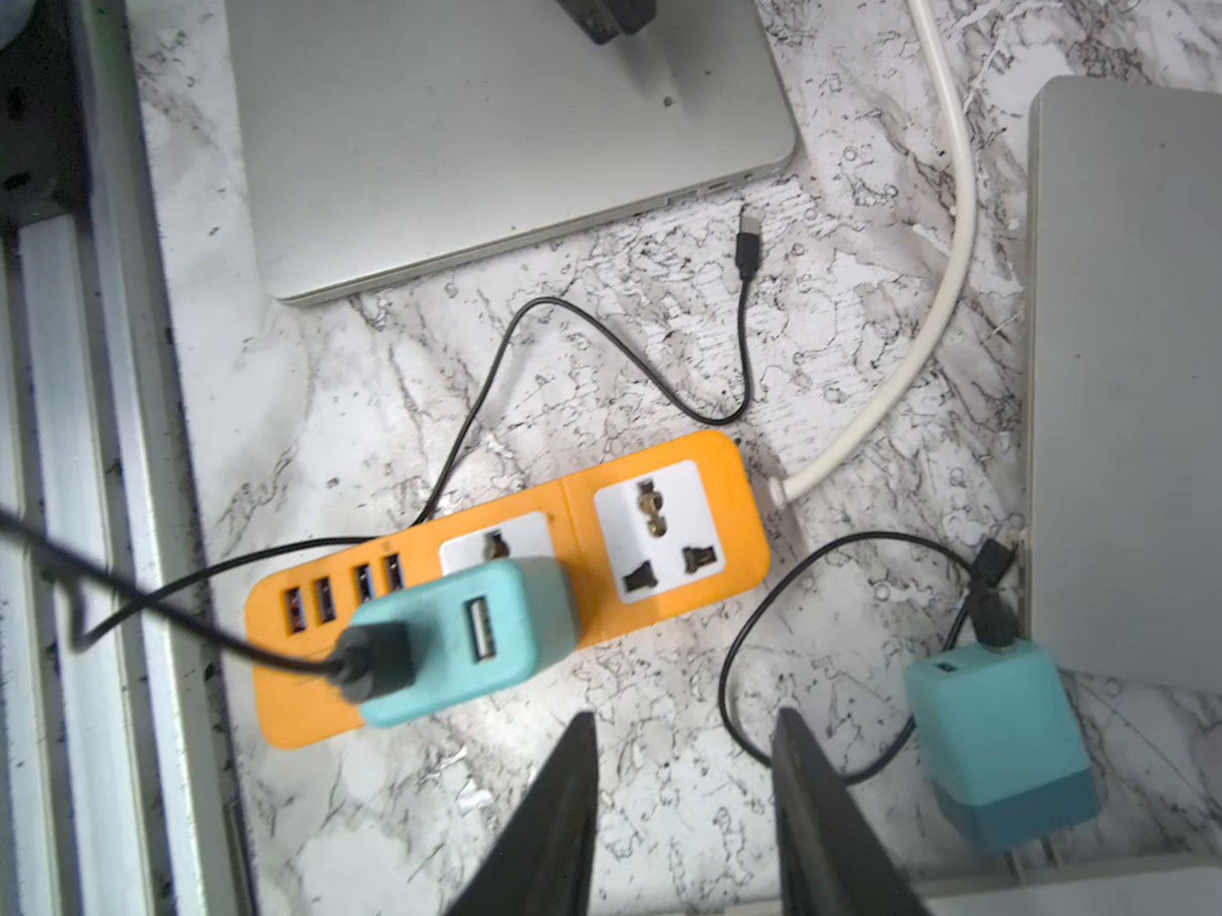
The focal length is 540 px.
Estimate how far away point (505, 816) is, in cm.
18.1
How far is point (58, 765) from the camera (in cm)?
18.6
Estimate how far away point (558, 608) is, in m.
0.138
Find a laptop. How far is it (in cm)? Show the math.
Pixel: (449, 134)
Endpoints: (242, 143), (780, 83)
Span in the image = sqrt((780 - 242)**2 + (143 - 83)**2) = 541 px
True span ~ 21.7 cm
Distance from the camera = focal length * true span / span in the image = 540 * 21.7 / 541 = 21.7 cm
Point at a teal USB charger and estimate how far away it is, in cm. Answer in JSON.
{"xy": [487, 622], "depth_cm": 11.9}
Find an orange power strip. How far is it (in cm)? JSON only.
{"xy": [652, 529], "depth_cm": 16.9}
